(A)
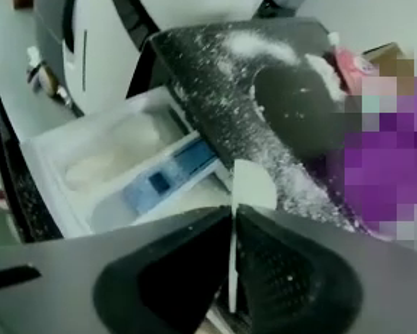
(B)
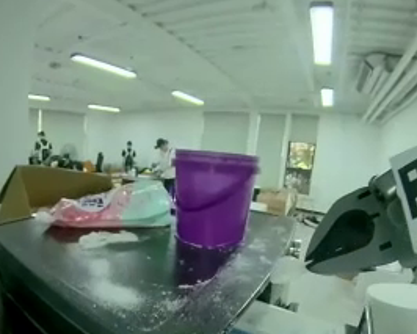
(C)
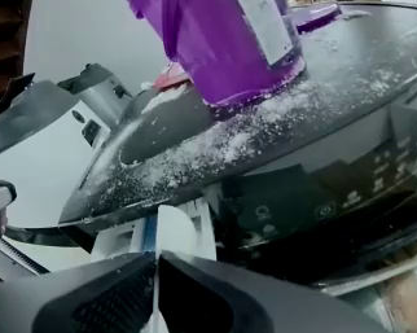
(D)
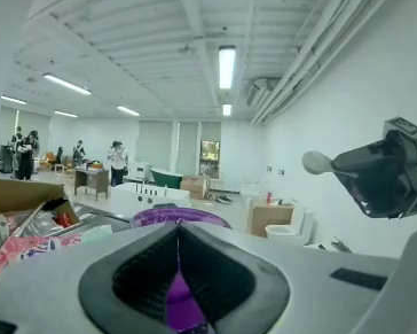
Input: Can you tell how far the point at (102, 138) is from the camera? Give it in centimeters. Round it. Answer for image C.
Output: 58 centimeters.
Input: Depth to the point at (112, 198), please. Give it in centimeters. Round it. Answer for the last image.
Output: 311 centimeters.
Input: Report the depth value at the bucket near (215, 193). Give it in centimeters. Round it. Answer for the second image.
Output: 38 centimeters.
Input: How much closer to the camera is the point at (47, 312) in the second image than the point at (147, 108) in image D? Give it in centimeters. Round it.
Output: 441 centimeters.
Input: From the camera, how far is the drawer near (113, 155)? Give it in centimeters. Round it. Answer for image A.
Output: 20 centimeters.
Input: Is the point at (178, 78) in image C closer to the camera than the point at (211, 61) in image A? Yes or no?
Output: No.
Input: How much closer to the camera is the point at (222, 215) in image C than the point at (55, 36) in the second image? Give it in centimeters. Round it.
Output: 283 centimeters.
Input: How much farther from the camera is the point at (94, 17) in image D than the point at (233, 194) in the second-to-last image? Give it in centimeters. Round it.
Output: 109 centimeters.
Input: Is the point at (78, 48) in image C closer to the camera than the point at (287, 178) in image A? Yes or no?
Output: No.
